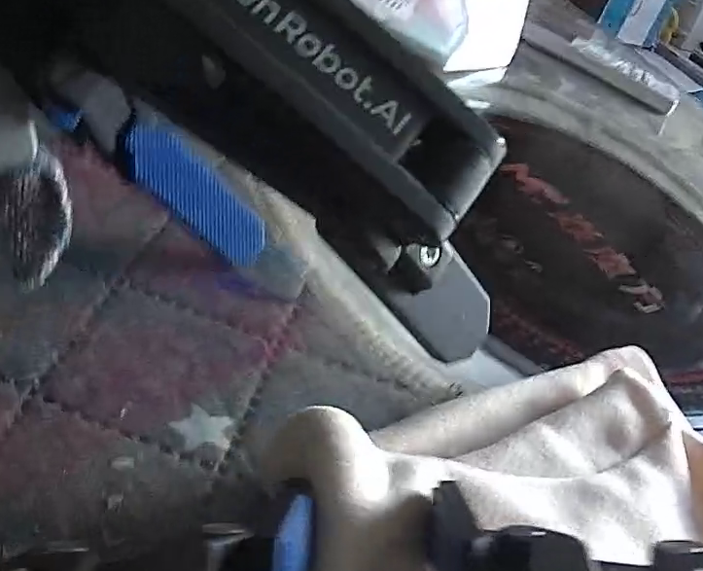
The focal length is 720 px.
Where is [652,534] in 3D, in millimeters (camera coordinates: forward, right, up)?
(171, 80, -65)

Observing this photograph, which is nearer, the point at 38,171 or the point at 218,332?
the point at 38,171

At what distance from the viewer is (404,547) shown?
0.136 metres

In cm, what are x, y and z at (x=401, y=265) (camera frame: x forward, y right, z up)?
(14.6, 1.0, 0.4)

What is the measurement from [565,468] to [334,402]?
0.232 feet

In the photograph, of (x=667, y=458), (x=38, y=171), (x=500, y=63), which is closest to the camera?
(x=38, y=171)

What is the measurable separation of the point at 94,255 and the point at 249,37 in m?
0.149

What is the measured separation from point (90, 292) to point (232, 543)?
14.1 cm

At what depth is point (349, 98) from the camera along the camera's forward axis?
10.5 centimetres

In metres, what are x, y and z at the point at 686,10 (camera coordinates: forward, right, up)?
(3.624, 1.907, 1.605)

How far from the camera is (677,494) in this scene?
0.196m

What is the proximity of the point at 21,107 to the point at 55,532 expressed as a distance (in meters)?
0.097

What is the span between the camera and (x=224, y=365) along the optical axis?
21.2cm

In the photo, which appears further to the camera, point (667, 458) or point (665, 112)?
point (665, 112)

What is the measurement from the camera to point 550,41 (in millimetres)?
547

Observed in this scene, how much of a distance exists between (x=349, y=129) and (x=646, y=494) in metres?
0.140

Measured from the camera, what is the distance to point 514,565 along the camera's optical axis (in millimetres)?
96

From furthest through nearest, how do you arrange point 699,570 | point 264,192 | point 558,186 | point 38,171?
point 558,186 > point 264,192 > point 38,171 > point 699,570

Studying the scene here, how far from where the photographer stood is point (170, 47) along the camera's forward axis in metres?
0.105

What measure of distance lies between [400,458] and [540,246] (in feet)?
0.638

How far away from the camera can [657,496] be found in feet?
0.614

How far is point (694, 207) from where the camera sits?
42.0 centimetres

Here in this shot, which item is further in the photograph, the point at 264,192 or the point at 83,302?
the point at 264,192
